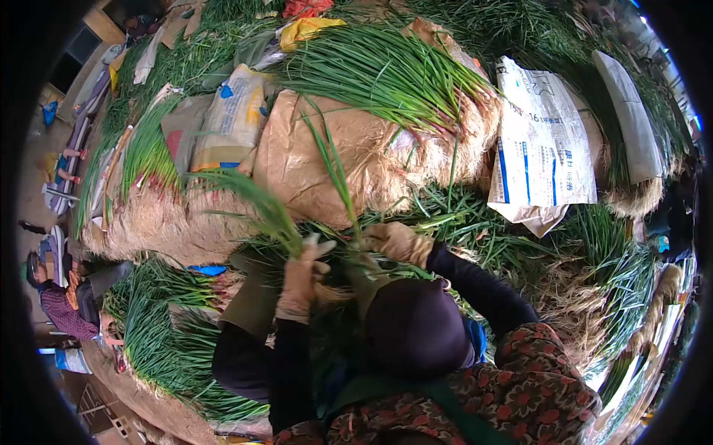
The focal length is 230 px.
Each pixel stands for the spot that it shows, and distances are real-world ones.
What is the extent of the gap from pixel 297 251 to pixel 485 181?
1.838ft

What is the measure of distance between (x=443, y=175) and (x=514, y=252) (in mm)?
361

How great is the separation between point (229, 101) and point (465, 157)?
720 mm

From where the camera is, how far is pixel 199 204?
51.9 cm

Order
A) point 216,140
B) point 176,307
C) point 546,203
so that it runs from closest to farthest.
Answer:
point 216,140
point 546,203
point 176,307

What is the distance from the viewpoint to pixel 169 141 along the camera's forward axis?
18.61 inches

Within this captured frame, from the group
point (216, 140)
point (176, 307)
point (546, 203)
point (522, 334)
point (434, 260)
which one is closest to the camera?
point (522, 334)

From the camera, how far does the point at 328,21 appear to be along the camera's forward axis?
84.1cm

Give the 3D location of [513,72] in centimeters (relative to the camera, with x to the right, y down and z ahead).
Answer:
(53.8, -54.9, 55.9)

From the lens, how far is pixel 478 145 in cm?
50.1

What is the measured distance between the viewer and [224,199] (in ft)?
1.75

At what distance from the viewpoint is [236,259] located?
27.95 inches

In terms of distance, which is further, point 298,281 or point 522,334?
point 298,281

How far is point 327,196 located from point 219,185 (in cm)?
30.7

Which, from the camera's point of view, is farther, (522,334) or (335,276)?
(335,276)

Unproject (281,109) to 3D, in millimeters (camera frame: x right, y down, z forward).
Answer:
(-235, -323, 560)

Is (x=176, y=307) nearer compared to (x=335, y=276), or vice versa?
(x=335, y=276)

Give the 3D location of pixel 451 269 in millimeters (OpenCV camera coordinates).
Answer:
(144, 77, 358)

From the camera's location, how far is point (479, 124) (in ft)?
1.58

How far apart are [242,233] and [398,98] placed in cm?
57.0

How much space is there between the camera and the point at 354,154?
54.4 cm

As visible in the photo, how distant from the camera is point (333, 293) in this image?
43.4 cm

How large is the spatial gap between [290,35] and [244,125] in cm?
64.7
